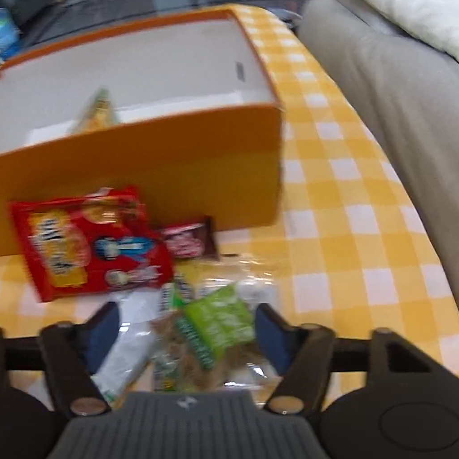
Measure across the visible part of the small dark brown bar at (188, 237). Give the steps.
Physical size: about 2.7 cm
Edge pixels: (185, 224), (194, 259)
Apparent size = sqrt((194 - 185)^2 + (259 - 224)^2) = 36 px
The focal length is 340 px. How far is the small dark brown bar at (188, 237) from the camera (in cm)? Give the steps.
Depth = focal length * physical size / apparent size = 340 * 2.7 / 36 = 25.5 cm
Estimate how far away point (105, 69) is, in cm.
36.3
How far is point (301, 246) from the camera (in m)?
0.256
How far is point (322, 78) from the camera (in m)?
0.403
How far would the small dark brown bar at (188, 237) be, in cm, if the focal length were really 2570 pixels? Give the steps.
Depth = focal length * physical size / apparent size = 2570 * 2.7 / 36 = 192.8 cm
